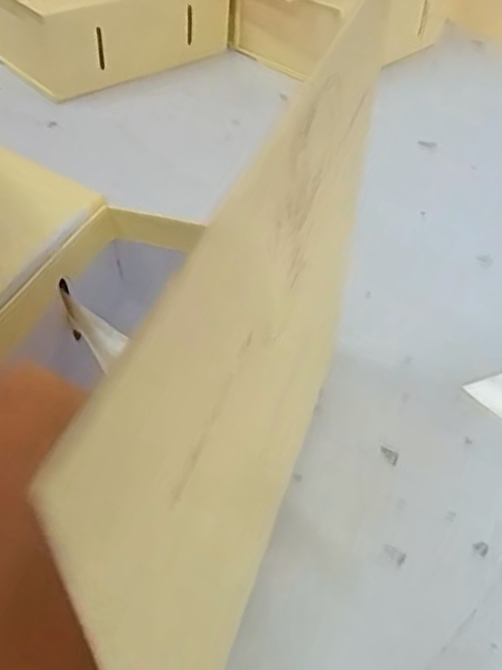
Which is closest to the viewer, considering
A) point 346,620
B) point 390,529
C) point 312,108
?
point 346,620

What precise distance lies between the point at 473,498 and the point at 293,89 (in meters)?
0.328

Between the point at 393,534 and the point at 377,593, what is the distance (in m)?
0.022

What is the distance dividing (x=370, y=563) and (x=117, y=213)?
158 millimetres

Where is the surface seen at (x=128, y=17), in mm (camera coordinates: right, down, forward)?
(-86, -224, 401)

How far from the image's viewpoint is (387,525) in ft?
0.725

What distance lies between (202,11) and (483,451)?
380 mm

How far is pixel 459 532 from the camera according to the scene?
22.2cm

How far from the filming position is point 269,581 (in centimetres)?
20.4

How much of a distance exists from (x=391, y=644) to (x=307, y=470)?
6.1 cm

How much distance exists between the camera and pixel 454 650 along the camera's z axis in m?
0.196

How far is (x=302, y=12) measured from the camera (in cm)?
43.1

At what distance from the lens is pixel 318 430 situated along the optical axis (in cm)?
24.6

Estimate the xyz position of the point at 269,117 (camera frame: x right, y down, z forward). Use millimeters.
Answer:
(13, -157, 419)

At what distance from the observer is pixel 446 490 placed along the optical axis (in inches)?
9.12

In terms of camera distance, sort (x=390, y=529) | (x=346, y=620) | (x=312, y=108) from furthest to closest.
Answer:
1. (x=312, y=108)
2. (x=390, y=529)
3. (x=346, y=620)

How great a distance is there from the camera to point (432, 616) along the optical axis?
0.202 metres

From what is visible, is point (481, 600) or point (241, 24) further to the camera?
point (241, 24)

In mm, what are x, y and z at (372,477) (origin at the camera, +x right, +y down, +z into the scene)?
(45, 52, 234)

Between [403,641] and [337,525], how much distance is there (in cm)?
3.9

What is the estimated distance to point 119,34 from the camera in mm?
404

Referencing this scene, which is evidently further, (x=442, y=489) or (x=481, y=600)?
(x=442, y=489)

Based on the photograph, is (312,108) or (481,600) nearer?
(481,600)
